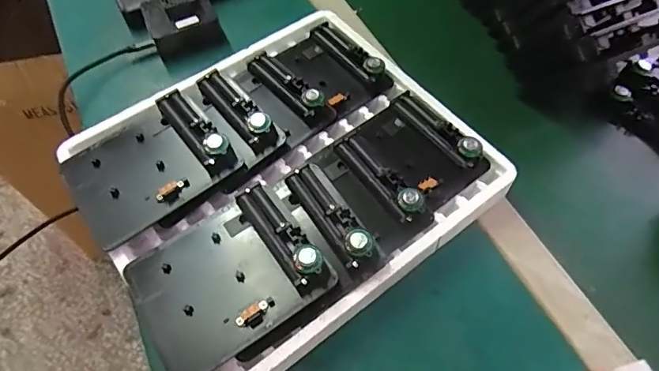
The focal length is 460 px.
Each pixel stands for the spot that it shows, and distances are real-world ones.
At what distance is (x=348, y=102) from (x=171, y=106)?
0.556 feet

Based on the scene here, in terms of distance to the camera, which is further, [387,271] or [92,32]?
[92,32]

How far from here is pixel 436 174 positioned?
40.4 centimetres

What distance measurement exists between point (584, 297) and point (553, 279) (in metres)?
0.027

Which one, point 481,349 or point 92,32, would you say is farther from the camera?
point 92,32

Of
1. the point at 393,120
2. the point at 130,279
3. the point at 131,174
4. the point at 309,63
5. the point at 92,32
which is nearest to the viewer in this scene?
the point at 130,279

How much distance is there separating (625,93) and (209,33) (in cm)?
46.4

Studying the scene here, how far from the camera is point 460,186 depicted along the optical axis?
15.78 inches

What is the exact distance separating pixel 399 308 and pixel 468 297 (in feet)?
0.186

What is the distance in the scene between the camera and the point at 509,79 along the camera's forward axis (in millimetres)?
527

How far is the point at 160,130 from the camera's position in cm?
42.6

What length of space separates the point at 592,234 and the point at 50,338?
1.155 metres

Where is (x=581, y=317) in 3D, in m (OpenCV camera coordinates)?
(0.206, 0.108, 0.373)

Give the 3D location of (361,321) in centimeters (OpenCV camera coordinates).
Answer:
(2.6, 11.1, 37.2)

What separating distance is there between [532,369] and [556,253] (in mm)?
117

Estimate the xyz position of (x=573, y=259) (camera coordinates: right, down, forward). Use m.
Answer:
(0.217, 0.066, 0.407)

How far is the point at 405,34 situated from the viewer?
571 millimetres

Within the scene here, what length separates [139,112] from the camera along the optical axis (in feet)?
1.458

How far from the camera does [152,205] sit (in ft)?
1.260

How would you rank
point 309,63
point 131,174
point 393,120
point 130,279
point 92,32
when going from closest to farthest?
point 130,279 → point 131,174 → point 393,120 → point 309,63 → point 92,32

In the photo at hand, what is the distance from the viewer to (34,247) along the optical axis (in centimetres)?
119.5

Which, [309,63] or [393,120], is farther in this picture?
[309,63]

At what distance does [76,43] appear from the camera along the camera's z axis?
0.569 meters
